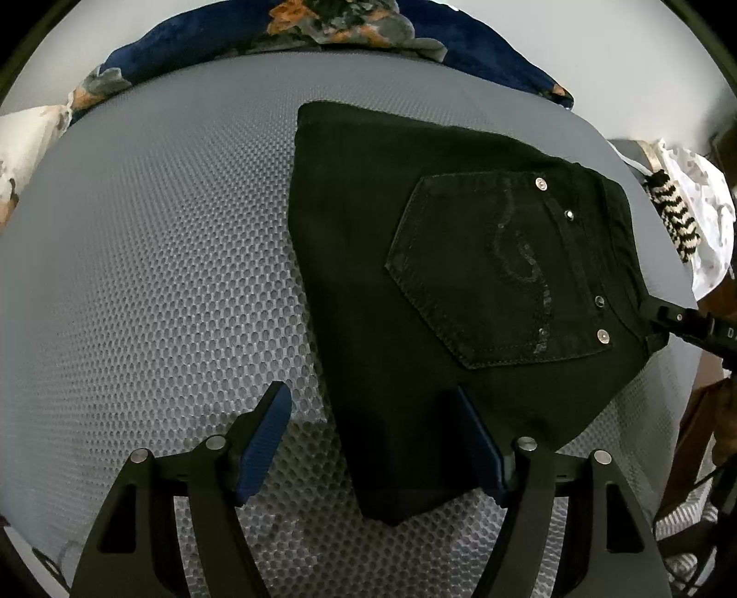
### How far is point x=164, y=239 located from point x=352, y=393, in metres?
0.163 metres

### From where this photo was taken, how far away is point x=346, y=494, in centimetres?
Around 12.3 centimetres.

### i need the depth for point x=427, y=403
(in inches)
Approximately 5.0 inches.

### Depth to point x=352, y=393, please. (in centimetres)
About 12.9 centimetres from the camera.

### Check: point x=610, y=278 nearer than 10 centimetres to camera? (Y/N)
N.

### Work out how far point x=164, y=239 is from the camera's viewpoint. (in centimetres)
Point x=164, y=239 sits about 15.6 centimetres away.

